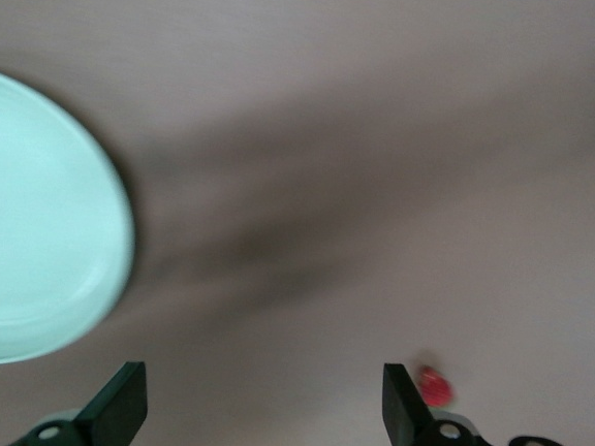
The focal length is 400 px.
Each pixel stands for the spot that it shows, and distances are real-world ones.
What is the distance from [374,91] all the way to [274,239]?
0.420 ft

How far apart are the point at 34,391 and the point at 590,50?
0.498m

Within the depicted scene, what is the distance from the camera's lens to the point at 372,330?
13.56 inches

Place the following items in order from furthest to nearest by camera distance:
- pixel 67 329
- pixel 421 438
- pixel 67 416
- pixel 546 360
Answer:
pixel 546 360 > pixel 67 416 > pixel 67 329 > pixel 421 438

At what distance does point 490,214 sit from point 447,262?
0.051 m

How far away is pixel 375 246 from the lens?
318 mm

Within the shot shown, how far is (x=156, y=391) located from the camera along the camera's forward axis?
332 millimetres

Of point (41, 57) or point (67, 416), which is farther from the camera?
point (67, 416)

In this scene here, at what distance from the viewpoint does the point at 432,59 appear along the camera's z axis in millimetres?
276

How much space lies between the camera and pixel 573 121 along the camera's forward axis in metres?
0.308

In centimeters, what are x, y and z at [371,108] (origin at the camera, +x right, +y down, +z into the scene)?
(5.2, -8.0, 28.1)

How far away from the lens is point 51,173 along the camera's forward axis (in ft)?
0.839

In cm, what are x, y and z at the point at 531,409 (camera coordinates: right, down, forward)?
(23.8, 19.0, 40.9)

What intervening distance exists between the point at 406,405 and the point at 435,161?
22.0cm

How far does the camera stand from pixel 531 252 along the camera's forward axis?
343 millimetres

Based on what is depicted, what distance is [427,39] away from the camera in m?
0.271

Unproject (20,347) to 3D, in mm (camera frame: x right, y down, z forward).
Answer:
(-199, 89, 282)

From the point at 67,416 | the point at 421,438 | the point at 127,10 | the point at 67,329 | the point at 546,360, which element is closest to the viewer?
the point at 421,438

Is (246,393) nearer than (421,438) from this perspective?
No

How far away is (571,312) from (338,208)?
0.831 feet

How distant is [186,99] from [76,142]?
0.073 m

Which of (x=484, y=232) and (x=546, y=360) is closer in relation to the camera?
(x=484, y=232)

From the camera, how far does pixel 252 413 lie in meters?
0.355
